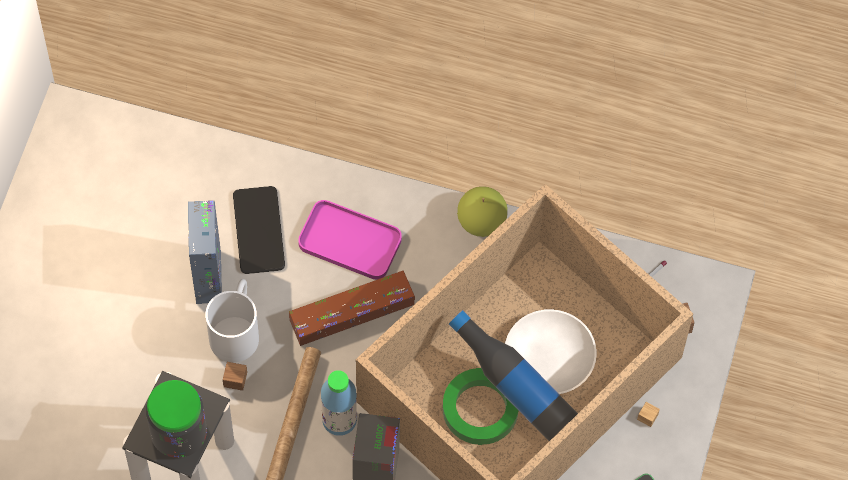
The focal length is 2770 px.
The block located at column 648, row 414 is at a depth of 4.15 metres.
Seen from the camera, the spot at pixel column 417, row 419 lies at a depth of 4.00 metres.
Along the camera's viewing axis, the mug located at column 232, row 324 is 4.22 metres out.
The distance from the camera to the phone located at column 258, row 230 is 4.28 metres.
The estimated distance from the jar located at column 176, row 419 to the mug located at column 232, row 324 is 0.37 metres.
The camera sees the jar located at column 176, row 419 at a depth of 3.88 metres.
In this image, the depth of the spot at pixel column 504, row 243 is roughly 4.15 metres.
